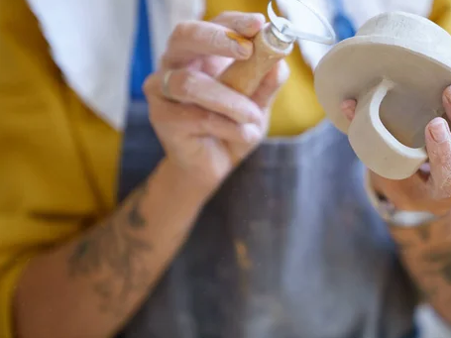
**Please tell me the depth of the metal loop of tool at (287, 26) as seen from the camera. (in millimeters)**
About 494 millimeters.

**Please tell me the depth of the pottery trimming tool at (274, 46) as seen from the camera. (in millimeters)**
About 502 millimeters.

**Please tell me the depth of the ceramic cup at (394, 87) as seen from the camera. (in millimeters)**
About 474 millimeters.

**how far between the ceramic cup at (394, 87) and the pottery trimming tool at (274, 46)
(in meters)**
About 0.08 meters.

